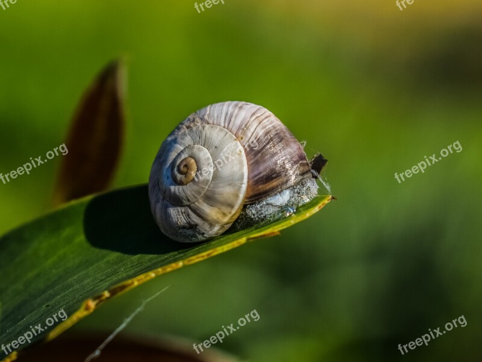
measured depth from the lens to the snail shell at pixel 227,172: 7 centimeters
